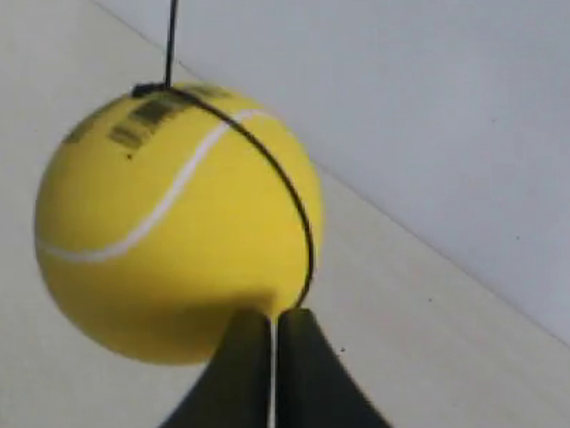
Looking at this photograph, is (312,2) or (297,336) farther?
(312,2)

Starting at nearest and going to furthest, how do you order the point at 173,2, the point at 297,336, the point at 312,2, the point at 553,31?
the point at 297,336, the point at 553,31, the point at 312,2, the point at 173,2

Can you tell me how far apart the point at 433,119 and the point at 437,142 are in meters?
0.016

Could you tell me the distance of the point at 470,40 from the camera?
0.449 meters

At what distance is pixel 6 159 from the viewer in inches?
20.00

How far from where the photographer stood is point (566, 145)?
41.3 centimetres

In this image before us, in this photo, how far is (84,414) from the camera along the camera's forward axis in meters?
0.325

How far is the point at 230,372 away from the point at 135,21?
760 millimetres

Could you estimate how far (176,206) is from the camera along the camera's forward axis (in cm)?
11.3

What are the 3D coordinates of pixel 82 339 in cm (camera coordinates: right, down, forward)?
(-10.4, 6.4, 36.7)

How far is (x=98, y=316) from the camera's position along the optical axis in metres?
0.117

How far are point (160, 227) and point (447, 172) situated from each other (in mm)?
396

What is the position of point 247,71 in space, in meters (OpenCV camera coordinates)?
(-0.035, -0.133, 0.643)

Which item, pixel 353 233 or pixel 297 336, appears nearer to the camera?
pixel 297 336

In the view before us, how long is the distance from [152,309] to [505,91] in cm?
37.2

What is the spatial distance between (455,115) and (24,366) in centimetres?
30.5

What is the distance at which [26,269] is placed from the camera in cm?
40.6

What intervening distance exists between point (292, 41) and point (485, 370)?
0.314 m

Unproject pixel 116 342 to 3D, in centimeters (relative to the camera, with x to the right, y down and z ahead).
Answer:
(-2.8, 2.1, 11.9)

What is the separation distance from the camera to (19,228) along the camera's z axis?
0.438 m

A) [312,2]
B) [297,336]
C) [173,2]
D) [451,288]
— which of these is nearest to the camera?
[297,336]

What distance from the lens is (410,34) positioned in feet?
1.593
